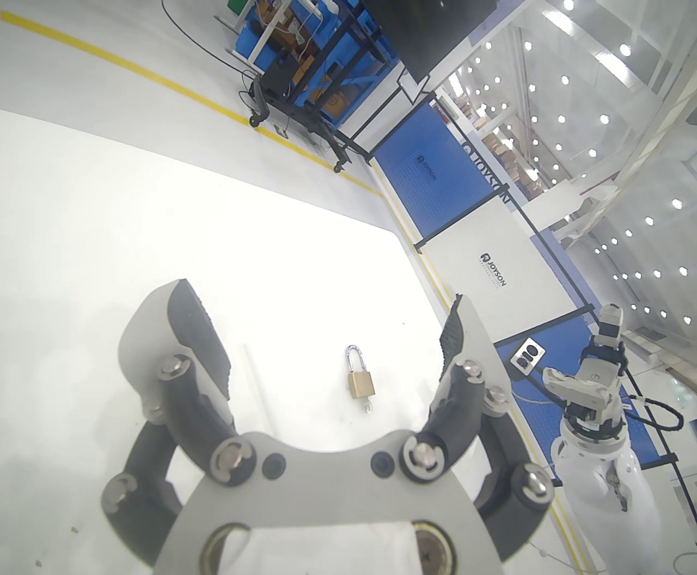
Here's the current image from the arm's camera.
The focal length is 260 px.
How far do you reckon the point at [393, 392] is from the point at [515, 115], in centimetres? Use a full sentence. The vector from the point at [393, 392] to the point at [515, 115] has a length of 655.9 cm.
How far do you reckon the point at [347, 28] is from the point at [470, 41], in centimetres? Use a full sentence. The vector from the point at [347, 28] to the point at [470, 41] has a length of 167.2 cm.
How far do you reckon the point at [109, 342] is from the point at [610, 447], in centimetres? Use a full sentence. The vector from the point at [109, 342] to the point at [610, 447] has a length of 55.9 cm.
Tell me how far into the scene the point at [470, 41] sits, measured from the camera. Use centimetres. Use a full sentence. The point at [470, 41] is at a depth of 262.1 cm.
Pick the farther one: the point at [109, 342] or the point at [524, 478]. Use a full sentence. Of the point at [109, 342] and the point at [524, 478], the more remote from the camera is the point at [109, 342].
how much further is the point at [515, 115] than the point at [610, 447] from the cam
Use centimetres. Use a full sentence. Measured from the camera, the point at [515, 115] sits behind the point at [610, 447] by 451.8 cm.
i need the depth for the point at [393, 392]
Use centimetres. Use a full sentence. Measured from the camera, the point at [393, 392] is 42.8 cm away.
